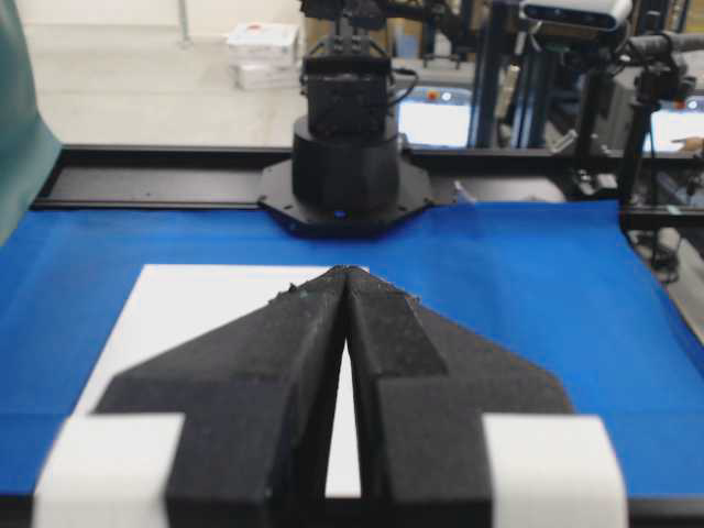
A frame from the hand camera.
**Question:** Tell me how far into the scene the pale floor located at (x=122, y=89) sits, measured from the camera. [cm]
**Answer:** 365.8 centimetres

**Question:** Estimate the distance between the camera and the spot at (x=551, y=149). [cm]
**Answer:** 89.5 centimetres

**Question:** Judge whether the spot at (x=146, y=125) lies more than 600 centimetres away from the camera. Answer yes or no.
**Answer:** no

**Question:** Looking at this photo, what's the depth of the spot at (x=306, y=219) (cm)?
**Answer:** 69.1 centimetres

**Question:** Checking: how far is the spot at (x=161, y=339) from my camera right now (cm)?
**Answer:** 13.4 centimetres

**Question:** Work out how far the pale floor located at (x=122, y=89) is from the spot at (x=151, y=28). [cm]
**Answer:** 99.8 centimetres

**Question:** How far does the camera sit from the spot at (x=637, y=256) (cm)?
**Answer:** 66.4 centimetres

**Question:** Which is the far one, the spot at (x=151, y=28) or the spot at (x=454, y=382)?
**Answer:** the spot at (x=151, y=28)

